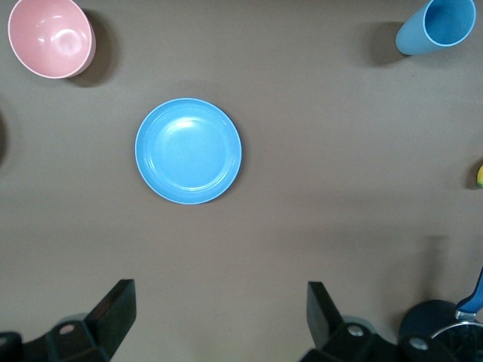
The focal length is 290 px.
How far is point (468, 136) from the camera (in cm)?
57.0
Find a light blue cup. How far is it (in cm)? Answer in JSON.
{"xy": [443, 23], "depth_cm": 49.4}
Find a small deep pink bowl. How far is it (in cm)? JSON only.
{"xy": [50, 33], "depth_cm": 51.8}
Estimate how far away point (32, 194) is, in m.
0.580
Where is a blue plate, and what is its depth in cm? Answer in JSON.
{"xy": [189, 145], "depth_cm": 56.0}
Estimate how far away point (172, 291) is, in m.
0.621
